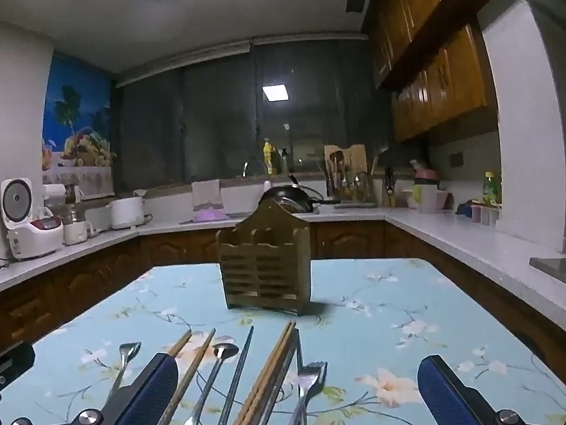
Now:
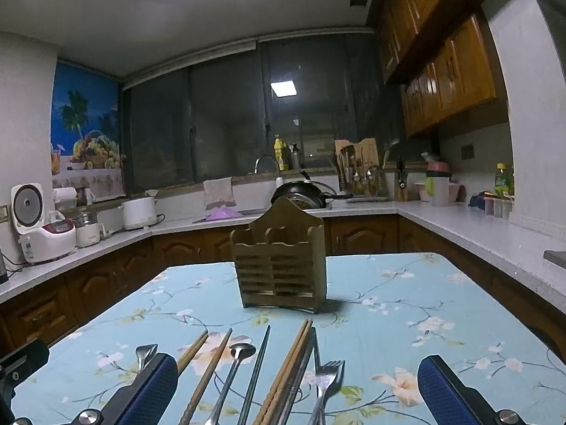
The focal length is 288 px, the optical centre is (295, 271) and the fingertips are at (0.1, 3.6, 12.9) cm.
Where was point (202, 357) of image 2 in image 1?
[185, 356]
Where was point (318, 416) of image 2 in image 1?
[299, 416]
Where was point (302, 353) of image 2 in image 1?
[284, 353]
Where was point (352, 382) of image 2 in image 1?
[334, 383]
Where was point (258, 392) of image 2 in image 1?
[240, 391]
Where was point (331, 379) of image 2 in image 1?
[313, 379]
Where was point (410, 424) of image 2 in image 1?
[392, 424]
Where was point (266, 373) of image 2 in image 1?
[249, 373]
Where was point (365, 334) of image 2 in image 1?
[348, 336]
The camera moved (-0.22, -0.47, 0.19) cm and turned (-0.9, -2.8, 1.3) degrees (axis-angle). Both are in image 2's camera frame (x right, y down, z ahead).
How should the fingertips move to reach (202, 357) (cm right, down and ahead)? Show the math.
Same point in image 1: (185, 356)
Lens distortion: too large to triangulate
Depth ≈ 34.0 cm
Right of the camera ≈ -11.7 cm
Down from the camera ≈ 11.0 cm
Offset = (right, down, depth) - fingertips = (-11.7, 11.0, 34.0) - (0.1, 3.6, 12.9) = (-11.8, 7.4, 21.1) cm
Would the fingertips close on that exact spot? no
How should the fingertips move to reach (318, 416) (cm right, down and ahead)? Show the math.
Same point in image 1: (299, 416)
Lens distortion: too large to triangulate
Depth ≈ 23.4 cm
Right of the camera ≈ 2.1 cm
Down from the camera ≈ 13.0 cm
Offset = (right, down, depth) - fingertips = (2.1, 13.0, 23.4) - (0.1, 3.6, 12.9) = (2.0, 9.4, 10.5) cm
Would the fingertips close on that exact spot? no
